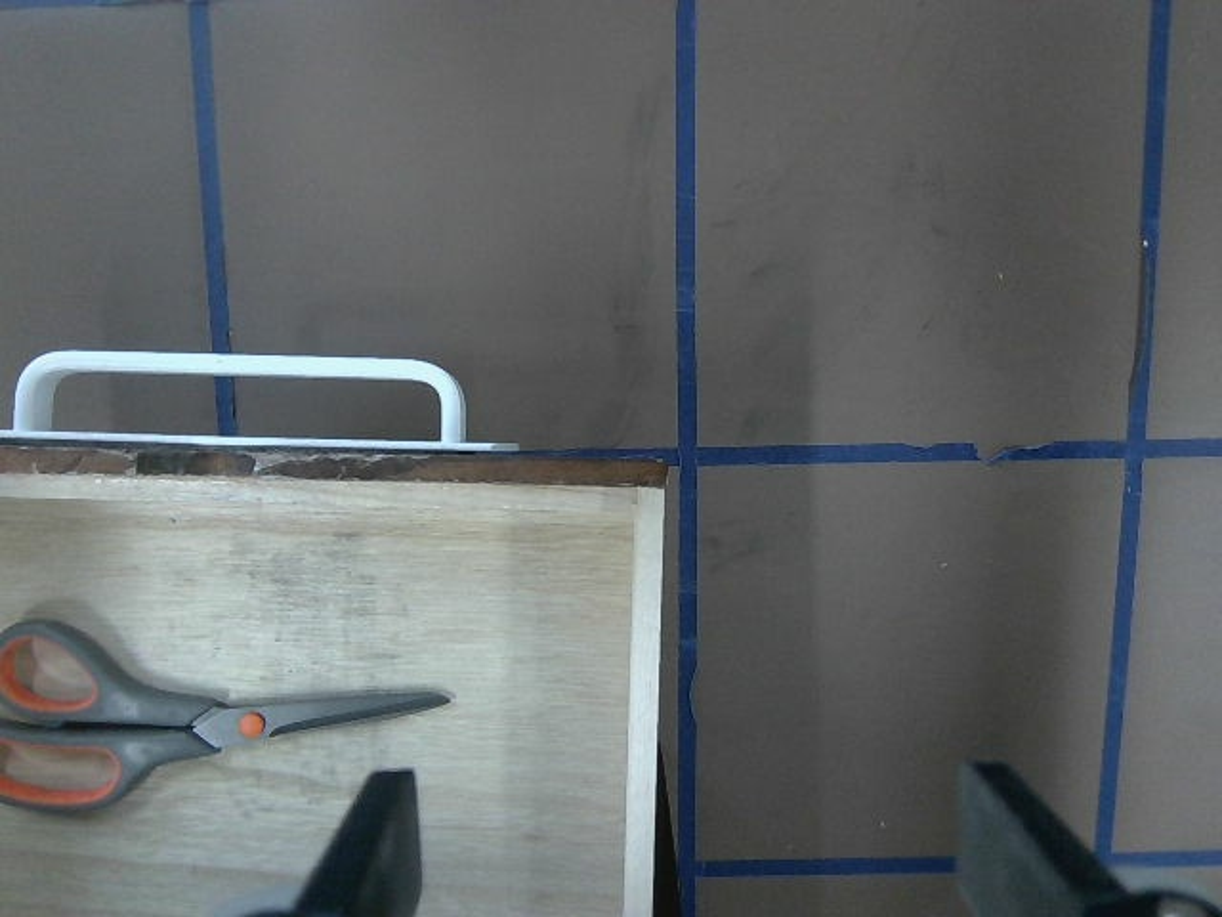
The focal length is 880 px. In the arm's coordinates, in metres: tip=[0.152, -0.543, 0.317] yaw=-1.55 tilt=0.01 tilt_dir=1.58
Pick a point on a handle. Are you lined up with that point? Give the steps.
Handle: pixel (58, 677)
Going straight down, the gripper lands at: (655, 578)
Offset right in the picture ≈ -0.241 m
Offset up in the picture ≈ -0.045 m
Picture right, in the arm's axes = (cos(yaw), sin(yaw)) = (cos(-1.55), sin(-1.55)) = (0.021, -1.000)
Picture up, in the arm's axes = (-sin(yaw), cos(yaw)) = (1.000, 0.021)
Move = offset right · picture right + offset up · picture up = -0.241 · (0.021, -1.000) + (-0.045) · (1.000, 0.021) = (-0.050, 0.240) m
New position = tip + move = (0.152, -0.543) + (-0.050, 0.240) = (0.102, -0.303) m
Distance to move = √((-0.050)² + 0.240²) = 0.245 m
Lined up (within 0.02 m)? 0.245 ≥ 0.02, so no
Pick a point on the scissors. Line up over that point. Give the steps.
Scissors: pixel (104, 726)
Going straight down, the gripper lands at: (655, 578)
Offset right in the picture ≈ -0.223 m
Offset up in the picture ≈ -0.065 m
Picture right, in the arm's axes = (cos(yaw), sin(yaw)) = (cos(-1.55), sin(-1.55)) = (0.021, -1.000)
Picture up, in the arm's axes = (-sin(yaw), cos(yaw)) = (1.000, 0.021)
Move = offset right · picture right + offset up · picture up = -0.223 · (0.021, -1.000) + (-0.065) · (1.000, 0.021) = (-0.070, 0.222) m
New position = tip + move = (0.152, -0.543) + (-0.070, 0.222) = (0.082, -0.321) m
Distance to move = √((-0.070)² + 0.222²) = 0.233 m
Lined up before the move (within 0.02 m)? 0.233 ≥ 0.02, so no
